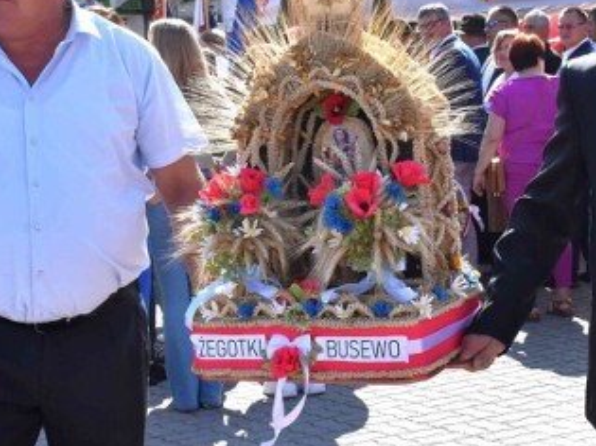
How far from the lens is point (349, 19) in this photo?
3.98 metres

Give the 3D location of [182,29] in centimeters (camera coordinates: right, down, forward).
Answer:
(-62, -105, 720)

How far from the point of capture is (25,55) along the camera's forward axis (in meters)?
3.64

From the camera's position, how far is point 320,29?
13.1 feet

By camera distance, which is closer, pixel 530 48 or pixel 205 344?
pixel 205 344

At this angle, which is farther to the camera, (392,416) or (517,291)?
(392,416)

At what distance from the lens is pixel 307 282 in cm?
385

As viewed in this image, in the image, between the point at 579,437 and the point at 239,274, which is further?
the point at 579,437

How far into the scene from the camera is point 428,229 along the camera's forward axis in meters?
3.90

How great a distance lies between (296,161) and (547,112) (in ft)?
17.3

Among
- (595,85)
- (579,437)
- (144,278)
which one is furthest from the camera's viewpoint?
(144,278)

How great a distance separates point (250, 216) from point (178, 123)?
0.37 m

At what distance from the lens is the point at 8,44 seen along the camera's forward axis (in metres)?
3.62

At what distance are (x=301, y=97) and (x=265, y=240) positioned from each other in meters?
0.46

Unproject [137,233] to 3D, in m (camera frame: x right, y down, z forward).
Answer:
(-0.44, 0.03, 3.66)

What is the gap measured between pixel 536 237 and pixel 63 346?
4.15 ft

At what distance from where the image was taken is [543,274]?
3.32 metres

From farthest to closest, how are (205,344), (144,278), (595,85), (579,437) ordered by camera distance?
(144,278)
(579,437)
(205,344)
(595,85)

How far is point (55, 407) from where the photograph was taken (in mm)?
3502

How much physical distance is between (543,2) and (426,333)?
10034 mm

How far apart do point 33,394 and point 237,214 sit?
81cm

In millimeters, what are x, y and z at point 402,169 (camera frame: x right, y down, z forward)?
(301, -156, 3812)

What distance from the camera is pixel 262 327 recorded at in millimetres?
3744
